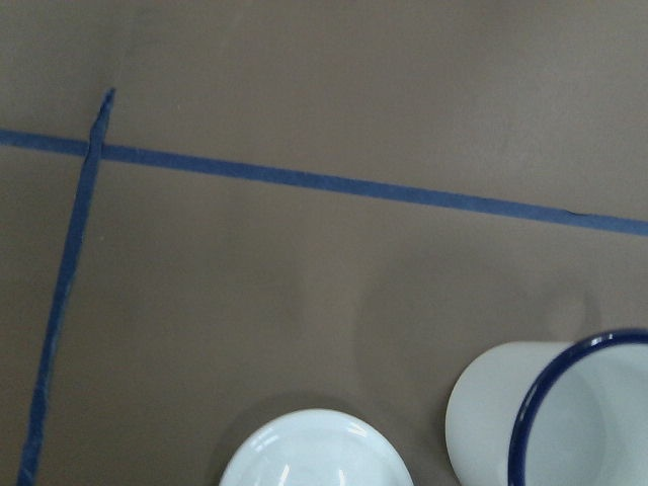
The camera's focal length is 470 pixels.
Seen from the camera, the spot at (48, 471) lies at a depth of 248 millimetres.
Seen from the camera, the spot at (34, 469) lies at a depth of 248 millimetres.
The depth at the spot at (62, 247) is 268 millimetres.
The distance between the camera and the spot at (402, 113) comes out to 298 millimetres.
The spot at (48, 471) lies at a distance from the spot at (62, 247) of about 121 millimetres.
The actual distance between the spot at (584, 347) and the spot at (448, 320) is close to 95 millimetres.
The straight-line distance between the spot at (34, 469) and the spot at (402, 113) is 291 millimetres.
From where the picture was taken, the spot at (584, 347) is about 187 millimetres away.
